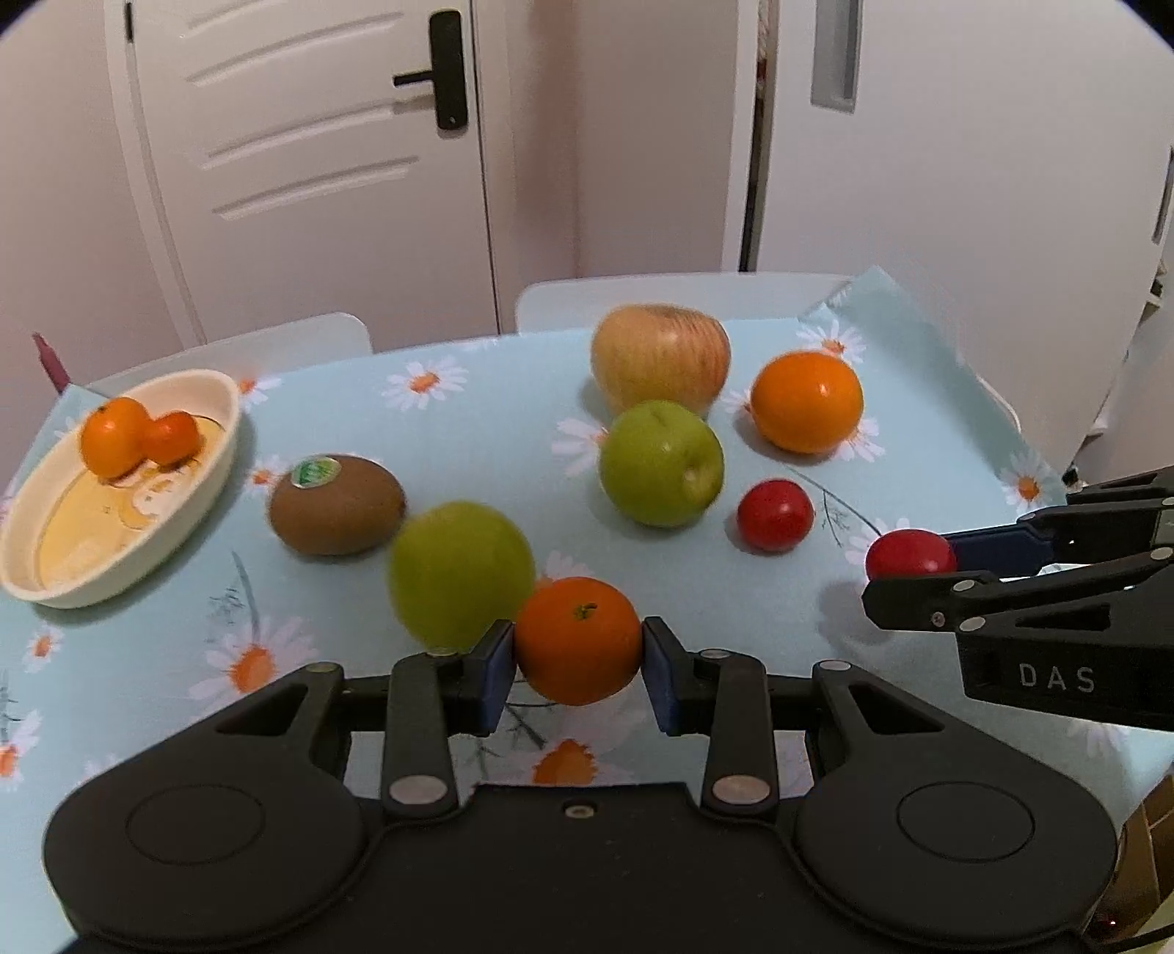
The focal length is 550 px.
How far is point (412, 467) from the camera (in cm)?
27.5
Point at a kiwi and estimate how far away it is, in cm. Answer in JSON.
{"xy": [336, 505], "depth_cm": 21.1}
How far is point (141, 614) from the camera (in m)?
0.204
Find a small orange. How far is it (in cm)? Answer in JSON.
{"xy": [577, 634], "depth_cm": 13.3}
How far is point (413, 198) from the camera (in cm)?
99.9
